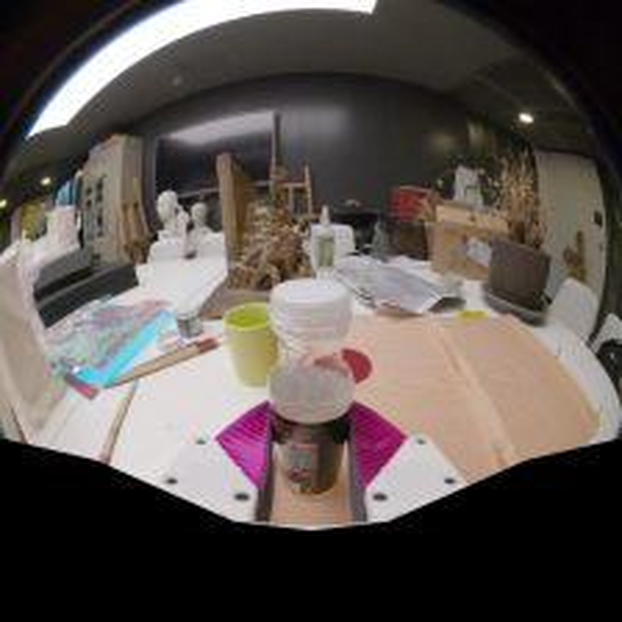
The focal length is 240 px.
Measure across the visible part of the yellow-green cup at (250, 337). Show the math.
Actual span ≈ 11.9 cm
Opposite edges: (243, 307), (263, 385)
Span in the image = sqrt((263 - 243)^2 + (385 - 307)^2) = 81 px
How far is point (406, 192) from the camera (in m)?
1.829
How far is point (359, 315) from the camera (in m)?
0.533
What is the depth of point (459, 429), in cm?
23.2
